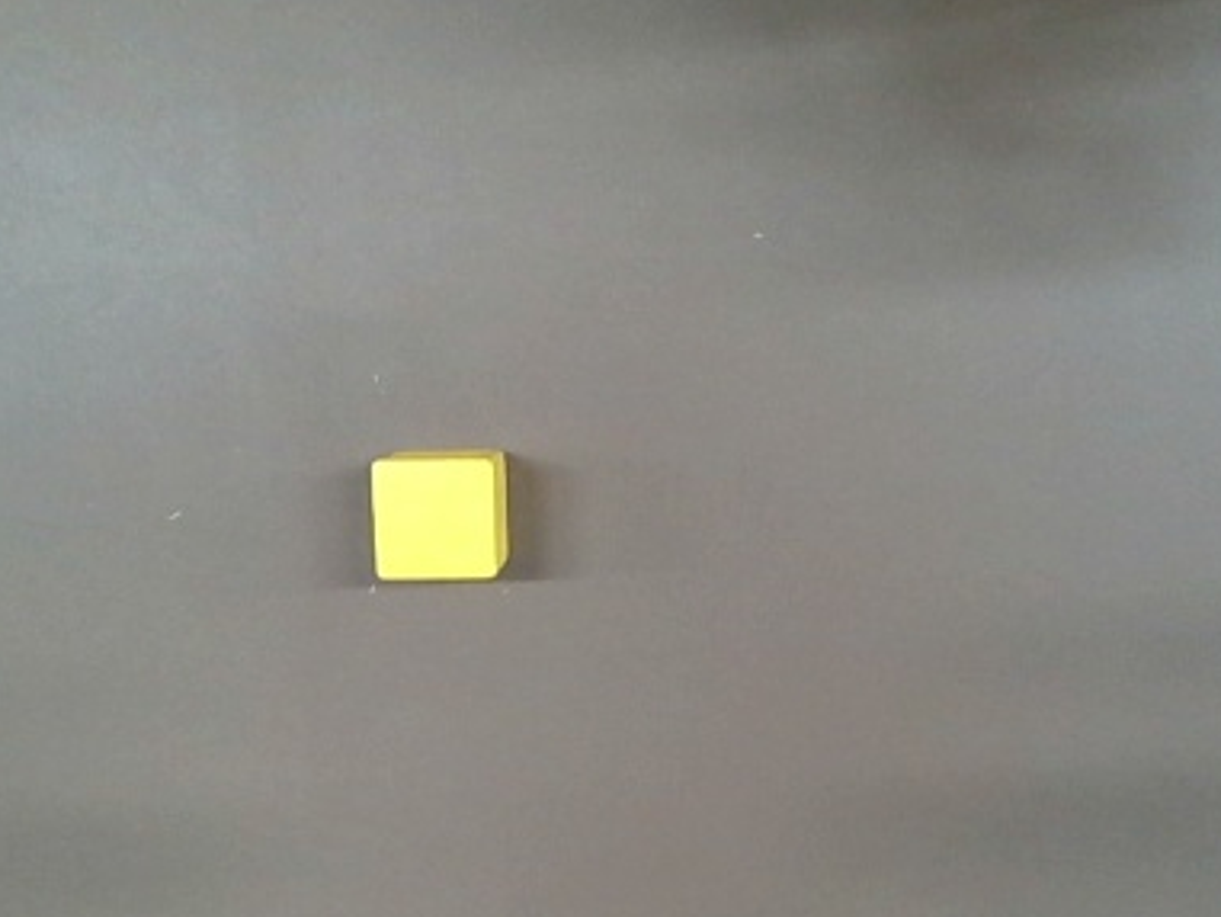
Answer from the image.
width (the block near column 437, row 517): 5.6 centimeters
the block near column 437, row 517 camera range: 50.5 centimeters
